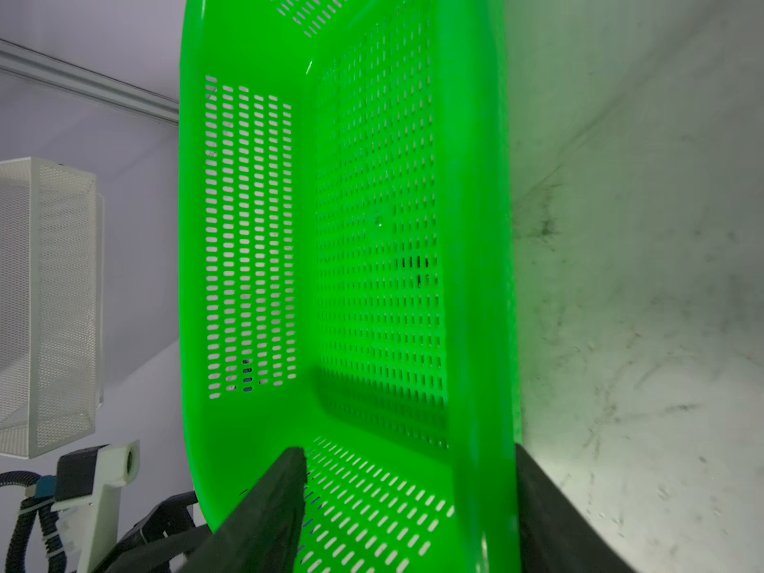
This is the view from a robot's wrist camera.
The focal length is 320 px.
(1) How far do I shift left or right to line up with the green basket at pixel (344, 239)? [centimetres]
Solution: Something like 3.5cm to the left.
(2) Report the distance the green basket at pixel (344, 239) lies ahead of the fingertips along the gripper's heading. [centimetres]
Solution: Still 15.6cm.
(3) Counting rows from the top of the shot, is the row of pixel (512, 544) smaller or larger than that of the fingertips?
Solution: The row number is larger for pixel (512, 544).
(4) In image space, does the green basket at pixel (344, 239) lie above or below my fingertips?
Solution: In the photo, the green basket at pixel (344, 239) is above the fingertips.
